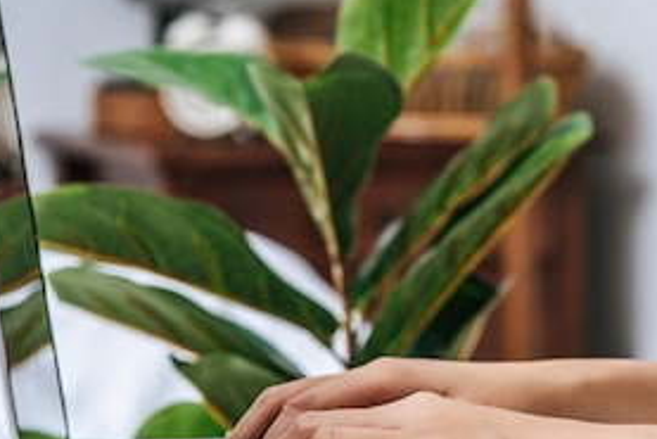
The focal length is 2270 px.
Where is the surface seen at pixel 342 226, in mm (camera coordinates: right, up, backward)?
(8, -4, -1281)

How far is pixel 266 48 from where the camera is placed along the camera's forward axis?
2938 millimetres

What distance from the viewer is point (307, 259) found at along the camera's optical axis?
9.58ft

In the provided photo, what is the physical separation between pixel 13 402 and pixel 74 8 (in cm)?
236

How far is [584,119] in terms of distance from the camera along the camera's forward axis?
4.34 ft

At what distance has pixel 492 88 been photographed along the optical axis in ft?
9.42

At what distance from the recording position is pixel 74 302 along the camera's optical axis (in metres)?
1.20

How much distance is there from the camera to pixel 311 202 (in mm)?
1296

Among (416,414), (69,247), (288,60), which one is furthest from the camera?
(288,60)

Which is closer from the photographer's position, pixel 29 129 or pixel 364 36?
pixel 364 36

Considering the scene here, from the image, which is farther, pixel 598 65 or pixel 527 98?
pixel 598 65

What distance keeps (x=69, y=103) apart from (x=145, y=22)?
0.51 feet

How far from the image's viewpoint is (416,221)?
51.1 inches

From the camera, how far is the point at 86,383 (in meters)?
1.66

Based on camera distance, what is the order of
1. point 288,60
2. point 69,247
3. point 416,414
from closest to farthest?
point 416,414, point 69,247, point 288,60

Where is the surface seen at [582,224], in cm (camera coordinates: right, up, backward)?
(34, -1, -301)

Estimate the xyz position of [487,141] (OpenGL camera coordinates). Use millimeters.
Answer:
(90, 45, -1289)

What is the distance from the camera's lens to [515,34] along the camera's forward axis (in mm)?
2519

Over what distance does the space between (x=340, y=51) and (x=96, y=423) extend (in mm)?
415

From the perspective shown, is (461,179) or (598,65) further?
(598,65)

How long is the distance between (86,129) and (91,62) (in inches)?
74.7

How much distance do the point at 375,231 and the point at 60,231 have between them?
1.74m

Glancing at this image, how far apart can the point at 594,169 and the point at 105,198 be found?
1.99m
